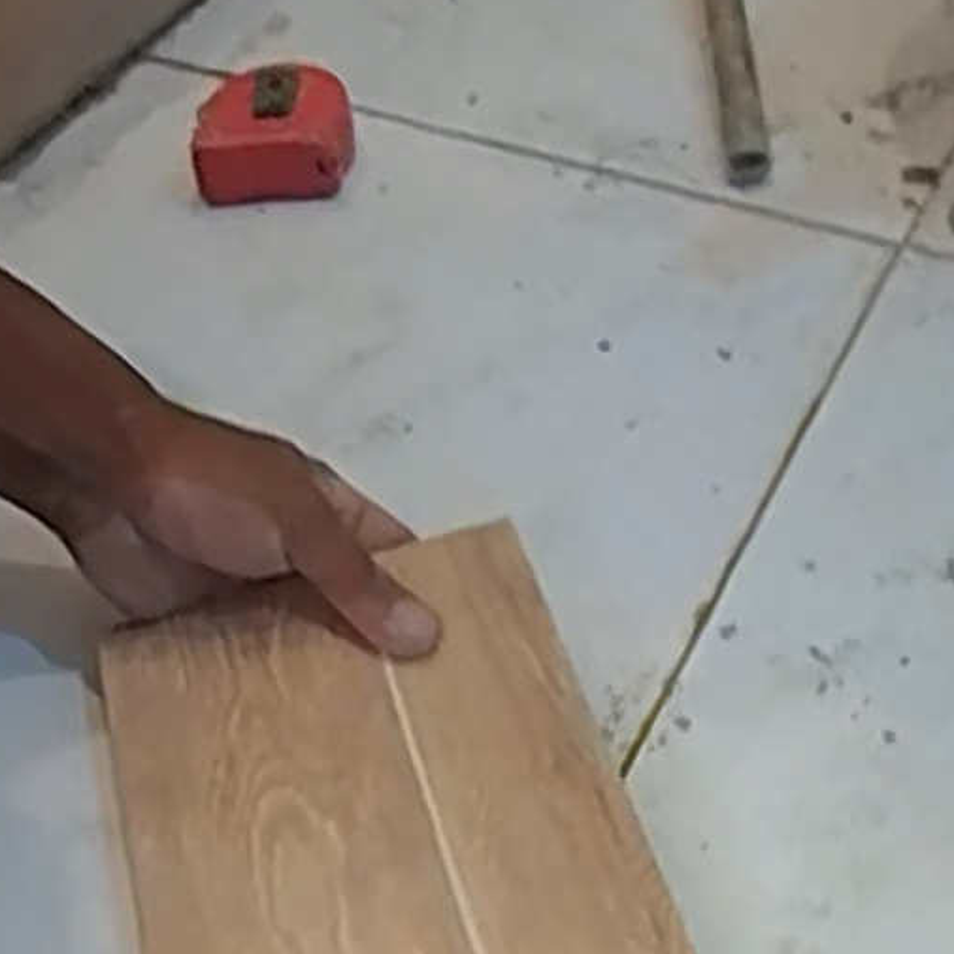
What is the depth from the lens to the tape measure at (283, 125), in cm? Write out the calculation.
Edges: (190, 136), (355, 135)
True size parallel to the image plane: about 8.3 cm
Size in the image = sqrt((355 - 190)^2 + (136 - 135)^2) = 165 px
Focal length: about 1460 px
Depth = focal length * true size / size in the image = 1460 * 8.3 / 165 = 73.4 cm
